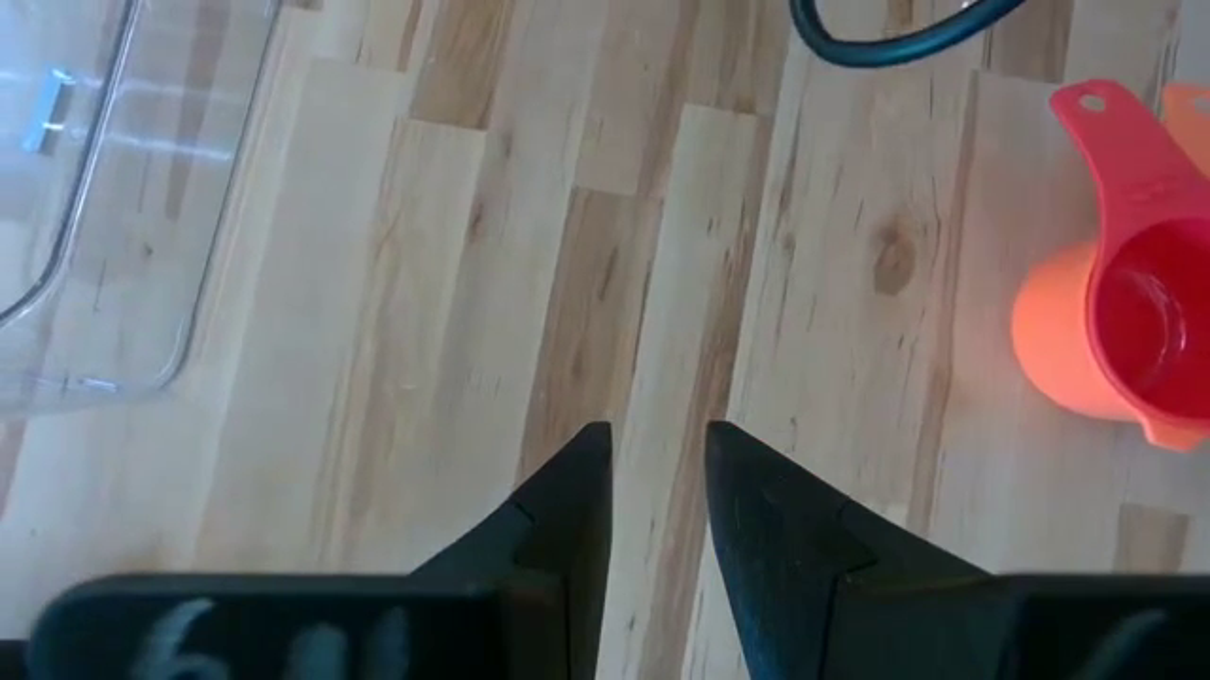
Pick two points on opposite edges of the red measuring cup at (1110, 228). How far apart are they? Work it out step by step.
Actual size ≈ 13.5 cm
Edge pixels: (1110, 82), (1110, 418)
Size in the image = 418 - 82 = 336 px
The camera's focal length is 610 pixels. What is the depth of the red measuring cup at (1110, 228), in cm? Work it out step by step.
Distance from the camera = focal length · actual size / size in the image = 610 · 13.5 / 336 = 24.5 cm
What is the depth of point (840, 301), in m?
0.282
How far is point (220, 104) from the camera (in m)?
0.288
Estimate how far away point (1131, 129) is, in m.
0.235
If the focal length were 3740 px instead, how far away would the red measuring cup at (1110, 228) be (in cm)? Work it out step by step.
Distance from the camera = focal length · actual size / size in the image = 3740 · 13.5 / 336 = 150.3 cm
